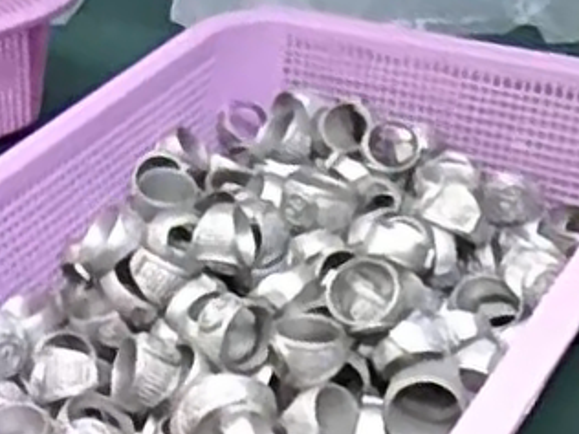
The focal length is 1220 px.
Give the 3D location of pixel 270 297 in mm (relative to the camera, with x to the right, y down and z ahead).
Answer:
(-7, 27, 412)

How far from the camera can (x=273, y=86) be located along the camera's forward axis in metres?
0.559

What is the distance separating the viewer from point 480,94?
1.723ft

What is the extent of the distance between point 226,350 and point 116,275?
0.056 metres

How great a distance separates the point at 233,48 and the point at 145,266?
5.73 inches

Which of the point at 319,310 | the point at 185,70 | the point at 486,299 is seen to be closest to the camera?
the point at 319,310

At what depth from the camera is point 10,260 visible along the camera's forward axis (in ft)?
1.485

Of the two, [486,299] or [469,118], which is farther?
[469,118]

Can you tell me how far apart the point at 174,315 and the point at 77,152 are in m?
0.099

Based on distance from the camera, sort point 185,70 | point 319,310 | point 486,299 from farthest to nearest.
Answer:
point 185,70, point 486,299, point 319,310

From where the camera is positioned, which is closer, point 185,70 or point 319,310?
point 319,310

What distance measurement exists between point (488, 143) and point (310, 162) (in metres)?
0.074

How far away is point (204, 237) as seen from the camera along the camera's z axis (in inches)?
16.47

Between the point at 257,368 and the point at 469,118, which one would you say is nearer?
the point at 257,368

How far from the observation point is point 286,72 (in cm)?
55.7

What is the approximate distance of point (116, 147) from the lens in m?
0.500

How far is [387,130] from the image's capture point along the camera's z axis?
516 millimetres

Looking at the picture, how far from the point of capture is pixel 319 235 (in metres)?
0.451

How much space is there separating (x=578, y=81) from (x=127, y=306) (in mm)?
208

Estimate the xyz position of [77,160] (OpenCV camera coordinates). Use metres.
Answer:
(-0.085, -0.023, 0.485)

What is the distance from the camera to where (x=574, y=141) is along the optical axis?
504 millimetres

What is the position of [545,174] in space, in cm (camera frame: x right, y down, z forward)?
(10.3, -1.7, 50.5)

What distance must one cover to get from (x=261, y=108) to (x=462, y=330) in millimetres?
181
